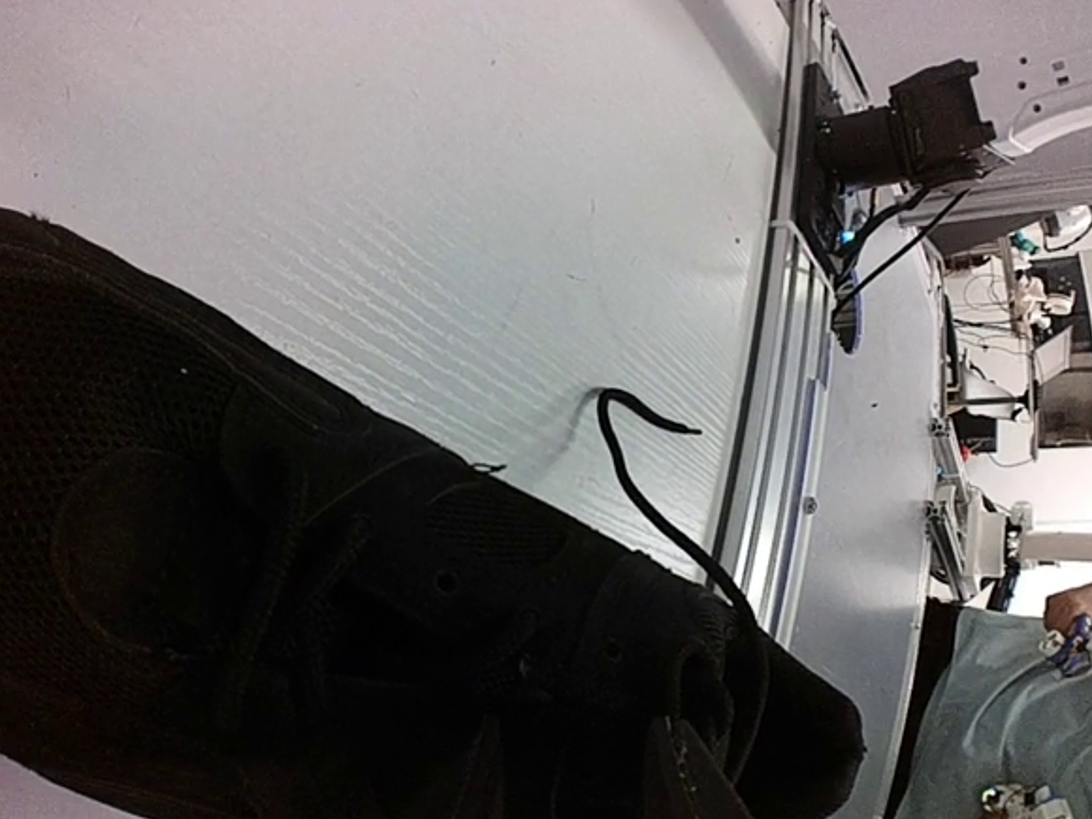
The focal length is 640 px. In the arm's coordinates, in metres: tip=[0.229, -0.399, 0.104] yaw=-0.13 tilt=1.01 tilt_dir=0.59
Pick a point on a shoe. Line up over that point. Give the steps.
Shoe: at (287, 626)
Going straight down, the gripper lands at: (572, 738)
Error right in the picture ~ -0.039 m
Error up in the picture ~ 0.020 m
Picture right, in the arm's axes = (cos(yaw), sin(yaw)) = (cos(-0.13), sin(-0.13)) = (0.992, -0.130)
Picture up, in the arm's axes = (-sin(yaw), cos(yaw)) = (0.130, 0.992)
Move = error right * picture right + error up * picture up = -0.039 * (0.992, -0.130) + 0.020 * (0.130, 0.992) = (-0.036, 0.025) m
Target = tip + move = (0.229, -0.399) + (-0.036, 0.025) = (0.193, -0.374) m
Distance to move = sqrt((-0.036)**2 + 0.025**2) = 0.044 m
Lined up before the move (within 0.02 m)? 0.044 >= 0.02, so no
